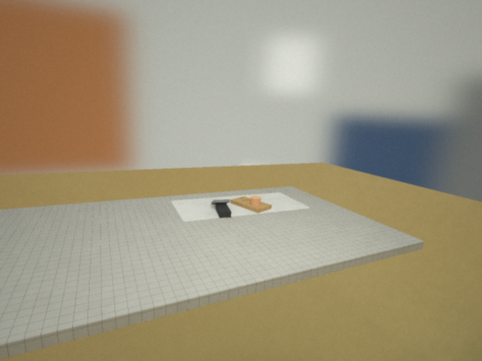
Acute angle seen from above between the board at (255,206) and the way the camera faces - 46°
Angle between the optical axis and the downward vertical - 77°
